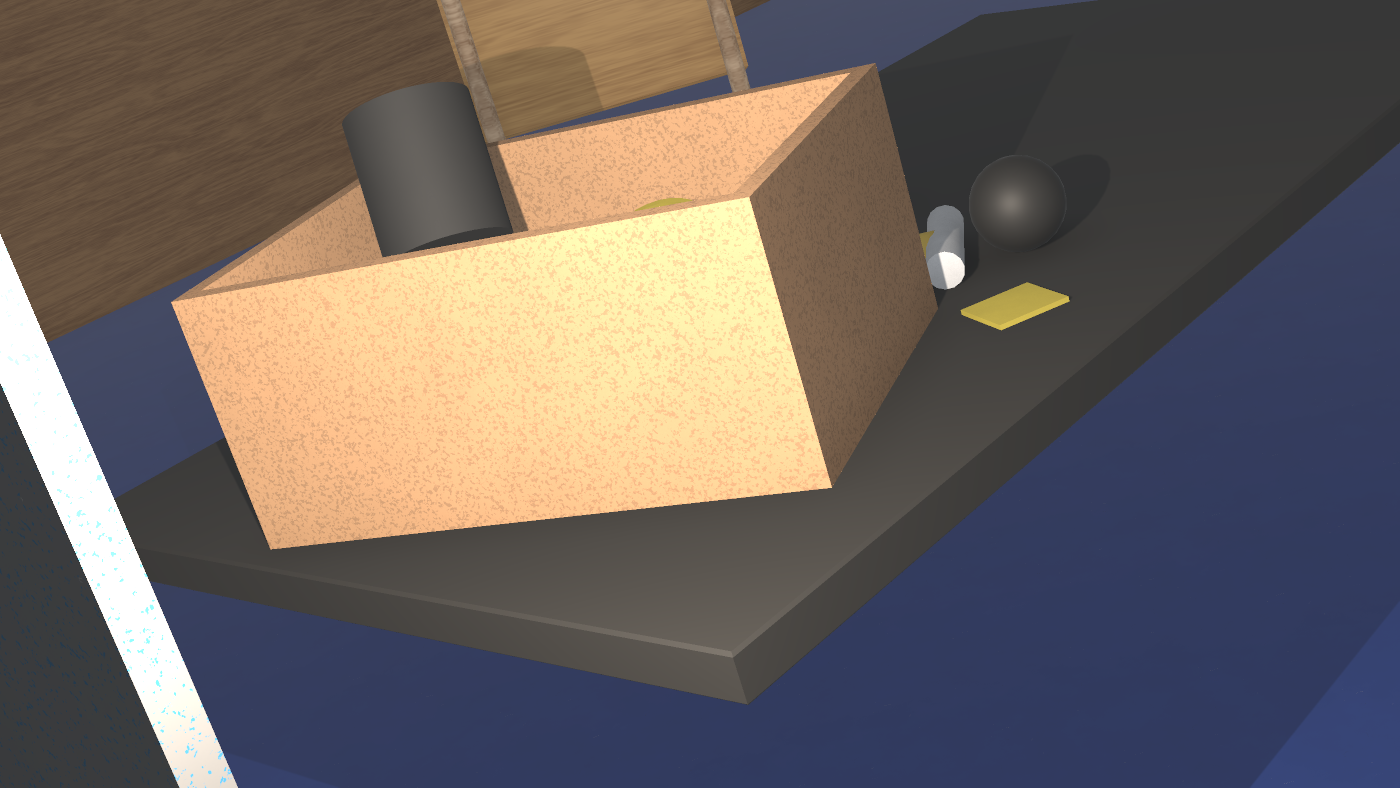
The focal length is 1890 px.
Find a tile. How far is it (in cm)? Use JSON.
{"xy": [1014, 306], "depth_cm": 120.6}
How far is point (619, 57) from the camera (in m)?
2.847
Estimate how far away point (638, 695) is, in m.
2.207
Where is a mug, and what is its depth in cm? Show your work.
Pixel: (425, 169)
Endpoints: (362, 189), (487, 151)
Apparent size = sqrt((487 - 362)**2 + (189 - 151)**2) = 131 px
True size ~ 8.3 cm
Distance = focal length * true size / apparent size = 1890 * 8.3 / 131 = 119.7 cm
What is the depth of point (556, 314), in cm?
104.7
